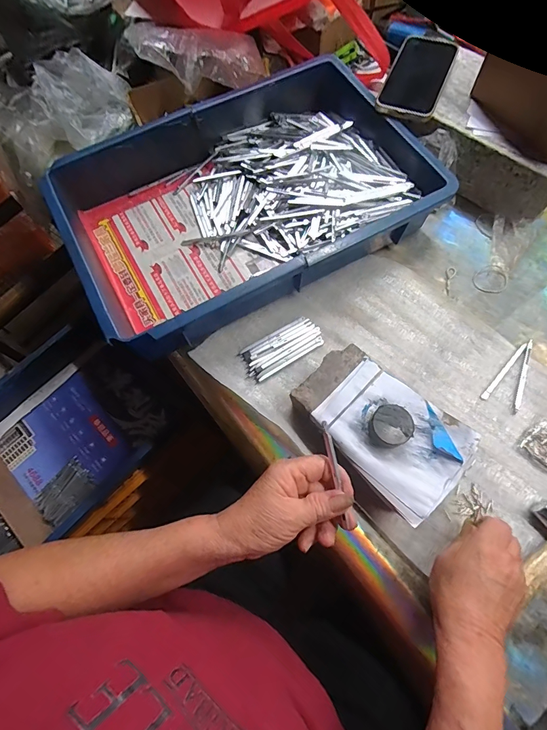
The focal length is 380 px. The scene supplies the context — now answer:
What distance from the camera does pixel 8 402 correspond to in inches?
26.42

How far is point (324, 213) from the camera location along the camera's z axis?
47.2 centimetres

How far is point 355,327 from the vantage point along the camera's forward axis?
0.451 m

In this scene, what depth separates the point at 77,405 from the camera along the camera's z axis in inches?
27.60

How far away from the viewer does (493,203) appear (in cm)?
49.0

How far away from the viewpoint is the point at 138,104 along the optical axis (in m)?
0.510

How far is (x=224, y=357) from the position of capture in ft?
1.441

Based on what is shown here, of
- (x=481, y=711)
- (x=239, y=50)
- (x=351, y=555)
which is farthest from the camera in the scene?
(x=239, y=50)

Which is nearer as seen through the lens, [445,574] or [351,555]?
[445,574]

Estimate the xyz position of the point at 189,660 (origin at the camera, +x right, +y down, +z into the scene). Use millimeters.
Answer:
(-56, 196, 248)

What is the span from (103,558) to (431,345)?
0.388m

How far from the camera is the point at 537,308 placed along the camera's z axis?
0.449 metres

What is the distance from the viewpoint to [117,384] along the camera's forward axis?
28.30 inches

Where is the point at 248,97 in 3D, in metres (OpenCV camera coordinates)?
(-0.033, -0.356, 0.500)

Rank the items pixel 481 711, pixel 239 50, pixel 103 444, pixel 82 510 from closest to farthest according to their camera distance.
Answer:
pixel 481 711 < pixel 239 50 < pixel 82 510 < pixel 103 444

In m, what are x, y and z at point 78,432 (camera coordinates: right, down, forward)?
(-0.354, 0.123, 0.680)

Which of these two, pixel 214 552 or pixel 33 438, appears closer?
pixel 214 552

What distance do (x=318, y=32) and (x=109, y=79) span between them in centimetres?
32.2

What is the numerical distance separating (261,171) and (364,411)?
34.6cm

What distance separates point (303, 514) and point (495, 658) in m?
0.170

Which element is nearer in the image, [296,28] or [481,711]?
[481,711]

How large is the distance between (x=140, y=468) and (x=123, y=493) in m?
0.052

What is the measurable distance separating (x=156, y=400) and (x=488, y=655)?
23.17 inches
